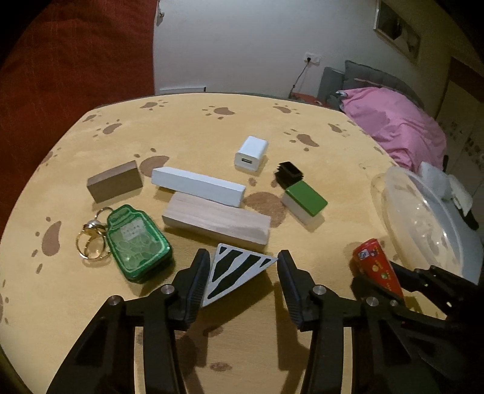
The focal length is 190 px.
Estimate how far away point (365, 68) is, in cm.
111.1
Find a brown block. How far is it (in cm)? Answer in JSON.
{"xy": [120, 179], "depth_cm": 15.8}
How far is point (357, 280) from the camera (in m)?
0.130
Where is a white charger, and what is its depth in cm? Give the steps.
Pixel: (249, 156)
Endpoints: (240, 148), (262, 158)
Span in the image = sqrt((262 - 240)**2 + (158 - 148)**2) = 24 px
True span ~ 2.8 cm
Depth = focal length * true span / span in the image = 190 * 2.8 / 24 = 22.2 cm
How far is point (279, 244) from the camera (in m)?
0.159
